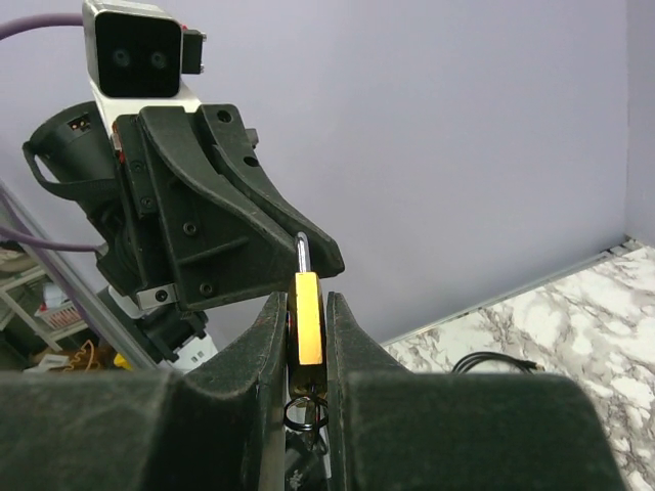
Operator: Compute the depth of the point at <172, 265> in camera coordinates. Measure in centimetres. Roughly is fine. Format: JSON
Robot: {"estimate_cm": 19}
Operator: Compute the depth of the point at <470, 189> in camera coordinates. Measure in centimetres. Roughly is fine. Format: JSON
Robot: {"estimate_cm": 76}
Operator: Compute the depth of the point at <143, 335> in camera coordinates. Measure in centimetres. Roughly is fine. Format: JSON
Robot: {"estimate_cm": 54}
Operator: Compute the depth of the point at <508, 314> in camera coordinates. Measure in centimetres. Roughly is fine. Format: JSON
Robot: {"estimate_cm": 80}
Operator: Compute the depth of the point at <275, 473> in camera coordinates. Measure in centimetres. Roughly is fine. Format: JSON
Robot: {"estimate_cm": 9}
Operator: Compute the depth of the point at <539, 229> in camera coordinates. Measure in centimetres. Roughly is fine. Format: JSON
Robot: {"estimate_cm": 83}
